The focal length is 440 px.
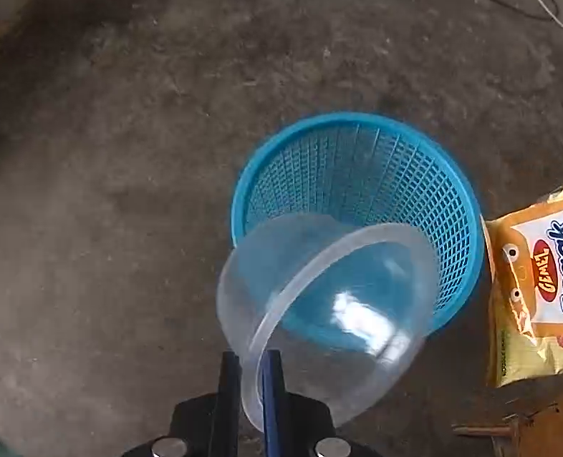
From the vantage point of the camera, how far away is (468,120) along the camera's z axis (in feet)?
2.40

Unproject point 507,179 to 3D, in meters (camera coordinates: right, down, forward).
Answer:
(0.388, -0.089, 0.683)

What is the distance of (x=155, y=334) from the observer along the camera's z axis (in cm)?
57.8

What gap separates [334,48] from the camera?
2.603 ft

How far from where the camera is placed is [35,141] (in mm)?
711

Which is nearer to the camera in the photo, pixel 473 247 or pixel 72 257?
pixel 473 247

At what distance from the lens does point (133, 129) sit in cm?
71.5

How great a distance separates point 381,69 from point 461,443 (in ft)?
2.12

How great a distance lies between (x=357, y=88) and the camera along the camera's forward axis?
0.75 m

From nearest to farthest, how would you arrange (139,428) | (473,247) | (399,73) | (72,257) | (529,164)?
1. (473,247)
2. (139,428)
3. (72,257)
4. (529,164)
5. (399,73)

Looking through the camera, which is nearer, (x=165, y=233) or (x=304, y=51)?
(x=165, y=233)

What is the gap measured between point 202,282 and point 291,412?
0.53 m

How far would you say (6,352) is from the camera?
56.1 centimetres

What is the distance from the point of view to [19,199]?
66.3 centimetres

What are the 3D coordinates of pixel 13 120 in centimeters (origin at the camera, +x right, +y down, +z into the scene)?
(-52.3, -22.3, 73.5)

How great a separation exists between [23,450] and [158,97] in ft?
2.06

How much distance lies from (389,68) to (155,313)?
59.7 cm
